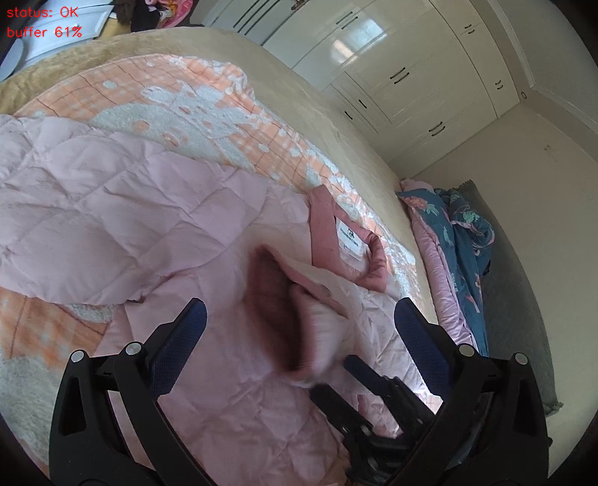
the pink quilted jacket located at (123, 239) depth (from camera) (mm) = 132
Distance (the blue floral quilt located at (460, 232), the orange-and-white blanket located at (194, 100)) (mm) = 1425
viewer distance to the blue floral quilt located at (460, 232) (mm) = 1138
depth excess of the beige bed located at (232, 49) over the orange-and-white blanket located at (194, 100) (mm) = 324
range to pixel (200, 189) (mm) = 220
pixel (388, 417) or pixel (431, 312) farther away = pixel (431, 312)
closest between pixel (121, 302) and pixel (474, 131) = pixel (121, 302)
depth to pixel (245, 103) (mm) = 426
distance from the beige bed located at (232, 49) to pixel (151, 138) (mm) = 744
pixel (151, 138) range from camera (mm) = 230
